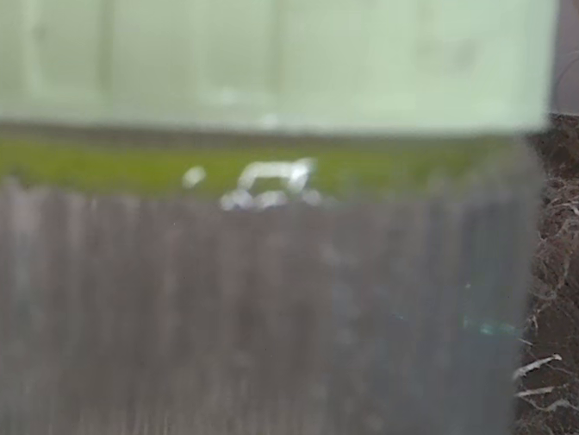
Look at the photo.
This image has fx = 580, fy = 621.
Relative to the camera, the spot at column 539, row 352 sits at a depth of 46.5cm.
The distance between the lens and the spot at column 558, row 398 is 44.3cm.
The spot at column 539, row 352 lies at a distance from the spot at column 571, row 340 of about 2.4cm.
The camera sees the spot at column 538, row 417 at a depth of 43.3cm.
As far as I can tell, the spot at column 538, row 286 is 50.3cm from the camera.
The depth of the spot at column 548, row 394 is 44.4cm.
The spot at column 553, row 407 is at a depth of 43.8cm.
